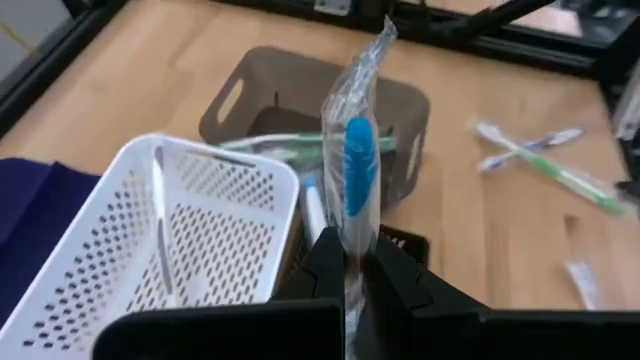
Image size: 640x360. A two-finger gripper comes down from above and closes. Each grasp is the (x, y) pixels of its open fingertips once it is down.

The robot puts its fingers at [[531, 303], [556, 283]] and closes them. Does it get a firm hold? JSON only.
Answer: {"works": false, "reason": "misses"}

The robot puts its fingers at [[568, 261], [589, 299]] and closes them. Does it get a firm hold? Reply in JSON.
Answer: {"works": false, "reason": "finger_hits_object"}

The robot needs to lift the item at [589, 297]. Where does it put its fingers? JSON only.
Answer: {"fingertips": [[557, 293], [605, 272]]}

